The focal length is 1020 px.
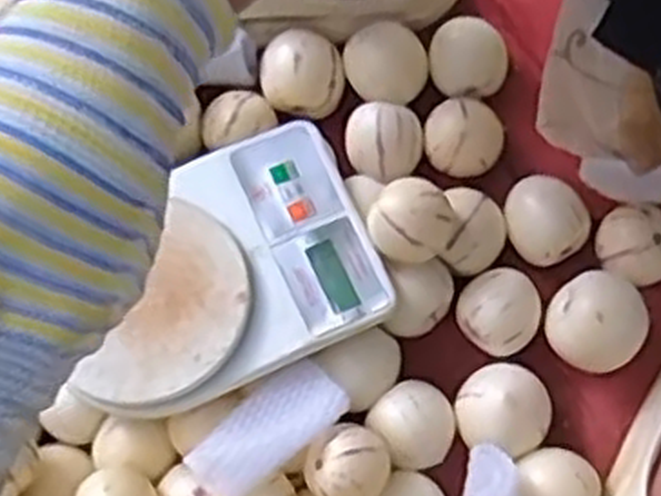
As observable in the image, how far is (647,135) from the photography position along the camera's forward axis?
611 mm

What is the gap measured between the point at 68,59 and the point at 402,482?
48.4 cm

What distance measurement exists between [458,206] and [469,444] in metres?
0.167

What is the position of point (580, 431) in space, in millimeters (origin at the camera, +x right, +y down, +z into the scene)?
(178, 131, 709)

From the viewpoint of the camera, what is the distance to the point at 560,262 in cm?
72.7

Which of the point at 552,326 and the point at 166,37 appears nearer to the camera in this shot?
the point at 166,37

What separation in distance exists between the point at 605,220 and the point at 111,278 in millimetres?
523

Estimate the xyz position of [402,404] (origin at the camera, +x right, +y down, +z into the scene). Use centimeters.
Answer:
(4.9, 10.5, 68.2)

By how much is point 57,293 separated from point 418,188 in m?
0.451

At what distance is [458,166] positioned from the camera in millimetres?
742

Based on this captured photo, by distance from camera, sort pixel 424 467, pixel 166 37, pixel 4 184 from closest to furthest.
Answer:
1. pixel 4 184
2. pixel 166 37
3. pixel 424 467

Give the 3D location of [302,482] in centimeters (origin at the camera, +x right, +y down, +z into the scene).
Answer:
(-1.9, 16.1, 70.2)

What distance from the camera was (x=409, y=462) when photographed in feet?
2.269

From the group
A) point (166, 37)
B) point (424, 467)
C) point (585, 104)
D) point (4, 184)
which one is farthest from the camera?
point (424, 467)

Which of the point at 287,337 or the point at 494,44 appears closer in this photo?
the point at 287,337

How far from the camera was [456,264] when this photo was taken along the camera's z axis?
70.9cm

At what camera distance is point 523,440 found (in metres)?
0.685

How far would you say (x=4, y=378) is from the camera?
24.8cm

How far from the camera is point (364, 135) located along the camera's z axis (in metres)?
0.746

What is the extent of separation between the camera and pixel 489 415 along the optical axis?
674 millimetres

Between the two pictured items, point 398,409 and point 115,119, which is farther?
point 398,409

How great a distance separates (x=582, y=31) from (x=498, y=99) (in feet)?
0.454

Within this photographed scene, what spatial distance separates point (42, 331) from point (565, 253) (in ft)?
1.732
